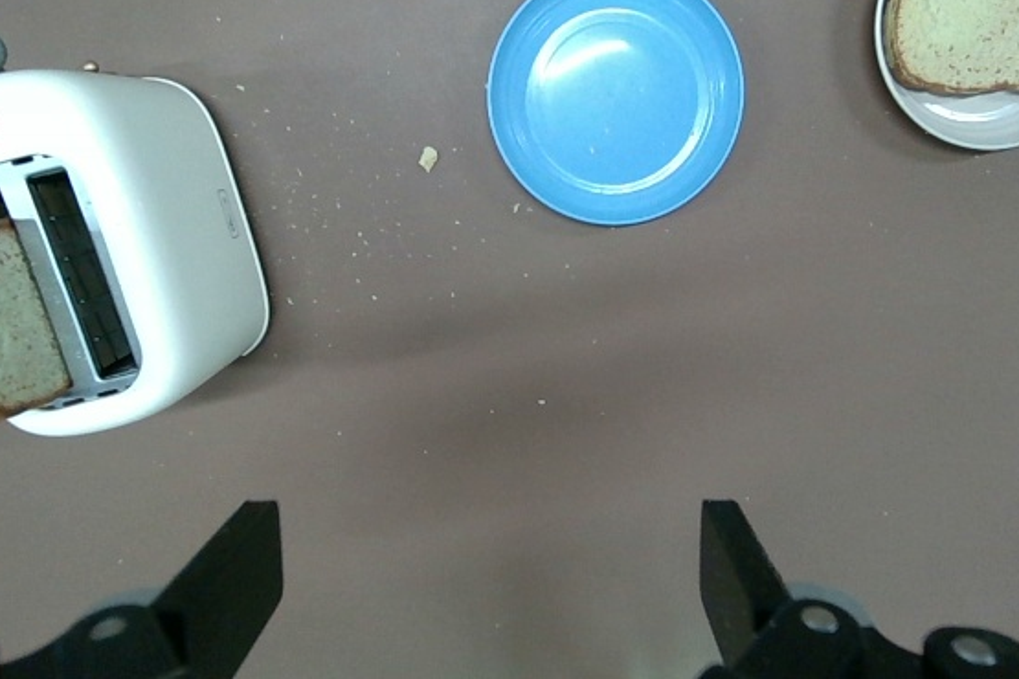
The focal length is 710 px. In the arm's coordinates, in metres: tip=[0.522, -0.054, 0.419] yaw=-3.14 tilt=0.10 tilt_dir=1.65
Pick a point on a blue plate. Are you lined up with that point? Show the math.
Blue plate: at (615, 83)
Spot straight below the gripper: (521, 226)
Gap right in the image ≈ 0.077 m
Gap up in the image ≈ 0.114 m
Image right, in the arm's axes = (cos(yaw), sin(yaw)) = (cos(-3.14), sin(-3.14)) = (-1.000, -0.002)
Image up, in the arm's axes = (-sin(yaw), cos(yaw)) = (0.002, -1.000)
Move = gap right · image right + gap up · image up = 0.077 · (-1.000, -0.002) + 0.114 · (0.002, -1.000) = (-0.077, -0.114) m
New position = tip + move = (0.522, -0.054) + (-0.077, -0.114) = (0.445, -0.168) m
Length of the move = √((-0.077)² + (-0.114)²) = 0.138 m
Lined up (within 0.02 m)? 0.138 ≥ 0.02, so no
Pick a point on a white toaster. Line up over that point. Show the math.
White toaster: at (105, 166)
Spot straight below the gripper: (521, 226)
Gap right in the image ≈ -0.240 m
Gap up in the image ≈ 0.067 m
Image right, in the arm's axes = (cos(yaw), sin(yaw)) = (cos(-3.14), sin(-3.14)) = (-1.000, -0.002)
Image up, in the arm's axes = (-sin(yaw), cos(yaw)) = (0.002, -1.000)
Move = gap right · image right + gap up · image up = -0.240 · (-1.000, -0.002) + 0.067 · (0.002, -1.000) = (0.240, -0.067) m
New position = tip + move = (0.522, -0.054) + (0.240, -0.067) = (0.762, -0.121) m
Length of the move = √(0.240² + (-0.067)²) = 0.249 m
Lined up already (within 0.02 m)? 0.249 ≥ 0.02, so no
